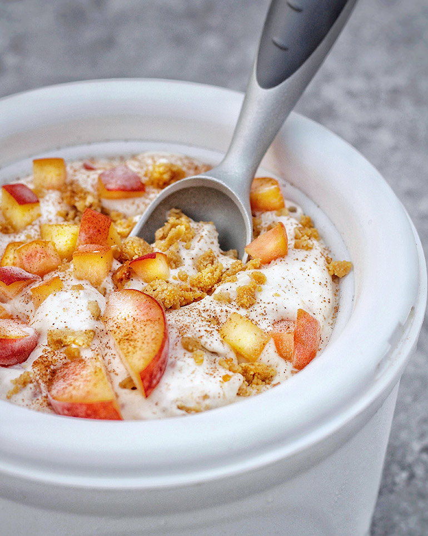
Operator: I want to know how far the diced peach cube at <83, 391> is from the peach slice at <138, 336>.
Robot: About 3.1 centimetres.
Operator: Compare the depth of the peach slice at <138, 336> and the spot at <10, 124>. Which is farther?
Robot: The spot at <10, 124>.
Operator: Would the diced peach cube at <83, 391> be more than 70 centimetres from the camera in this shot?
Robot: No.
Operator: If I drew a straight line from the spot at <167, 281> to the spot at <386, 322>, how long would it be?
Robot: About 9.4 centimetres.
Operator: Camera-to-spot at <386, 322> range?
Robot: About 35.2 centimetres.
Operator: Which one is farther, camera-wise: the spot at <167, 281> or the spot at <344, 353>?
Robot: The spot at <167, 281>.
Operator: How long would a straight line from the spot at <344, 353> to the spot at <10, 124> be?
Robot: About 20.3 centimetres.
